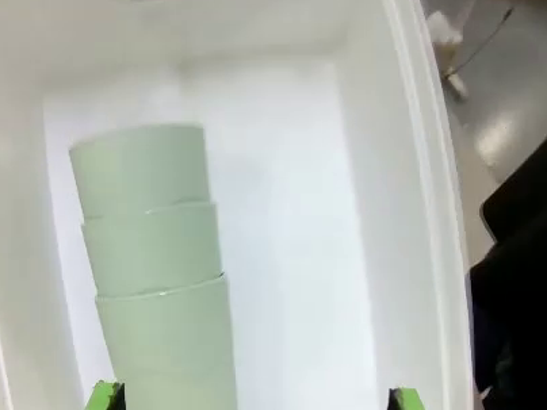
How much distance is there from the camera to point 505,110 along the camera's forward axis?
2.362 m

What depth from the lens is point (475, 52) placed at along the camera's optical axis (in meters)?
2.664

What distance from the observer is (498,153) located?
6.990ft

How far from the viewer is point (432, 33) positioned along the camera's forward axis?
2.207 metres

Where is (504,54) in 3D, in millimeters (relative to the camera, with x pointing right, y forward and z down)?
(1449, 2735, -955)

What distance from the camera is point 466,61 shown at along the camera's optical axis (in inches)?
101.18

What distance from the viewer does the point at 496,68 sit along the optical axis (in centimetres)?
260.4

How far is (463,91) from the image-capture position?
7.645 feet

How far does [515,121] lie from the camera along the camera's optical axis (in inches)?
91.31

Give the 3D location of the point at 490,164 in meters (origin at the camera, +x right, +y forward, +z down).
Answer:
(0.989, 2.075, -0.199)

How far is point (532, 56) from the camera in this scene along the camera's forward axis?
2.824m
